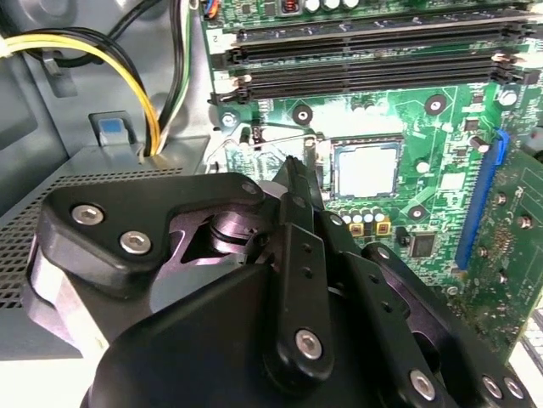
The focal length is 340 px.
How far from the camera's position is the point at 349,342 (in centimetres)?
8.0

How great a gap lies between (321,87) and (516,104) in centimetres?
11.1

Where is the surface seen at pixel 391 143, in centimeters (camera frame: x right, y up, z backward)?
(7.2, 3.5, -20.0)

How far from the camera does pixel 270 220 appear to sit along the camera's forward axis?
0.117m

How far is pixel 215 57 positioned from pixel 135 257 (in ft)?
0.404

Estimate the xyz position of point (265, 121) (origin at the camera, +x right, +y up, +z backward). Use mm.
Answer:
(-3, 47, -199)

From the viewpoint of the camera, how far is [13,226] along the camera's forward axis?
0.151 m

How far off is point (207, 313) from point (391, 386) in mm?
39

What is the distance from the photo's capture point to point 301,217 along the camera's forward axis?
11.7cm

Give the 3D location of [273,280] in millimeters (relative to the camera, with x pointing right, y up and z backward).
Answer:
(1, -20, -84)

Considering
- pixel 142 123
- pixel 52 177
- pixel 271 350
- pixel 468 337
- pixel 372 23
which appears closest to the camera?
pixel 271 350

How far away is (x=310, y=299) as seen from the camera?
0.076 meters

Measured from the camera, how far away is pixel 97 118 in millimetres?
212

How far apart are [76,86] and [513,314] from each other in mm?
289

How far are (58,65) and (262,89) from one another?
0.389ft

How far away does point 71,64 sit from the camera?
191 millimetres

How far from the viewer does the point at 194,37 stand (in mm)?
180

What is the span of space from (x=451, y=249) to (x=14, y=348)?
0.258 m

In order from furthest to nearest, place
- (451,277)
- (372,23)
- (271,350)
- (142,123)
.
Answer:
(451,277) > (142,123) > (372,23) > (271,350)

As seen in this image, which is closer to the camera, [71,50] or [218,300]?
[218,300]

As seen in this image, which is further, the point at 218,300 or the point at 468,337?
the point at 468,337

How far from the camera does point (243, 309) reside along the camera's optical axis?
74mm

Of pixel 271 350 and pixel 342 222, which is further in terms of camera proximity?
pixel 342 222
